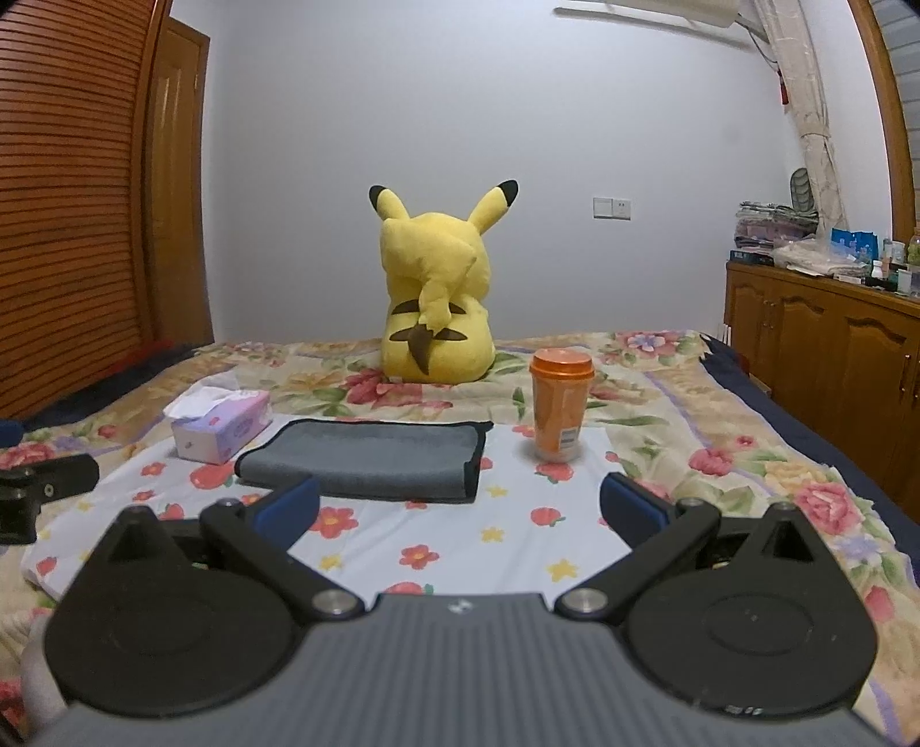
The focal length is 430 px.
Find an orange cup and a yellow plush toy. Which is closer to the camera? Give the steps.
Orange cup: at (563, 374), depth ≈ 48.6 cm
Yellow plush toy: at (432, 255), depth ≈ 77.8 cm
Depths: 48.6 < 77.8
Closer to the camera: orange cup
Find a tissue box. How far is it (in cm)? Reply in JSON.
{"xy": [231, 424], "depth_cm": 52.8}
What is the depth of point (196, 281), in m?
1.764
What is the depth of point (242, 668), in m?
0.038
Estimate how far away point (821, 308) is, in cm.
100.7
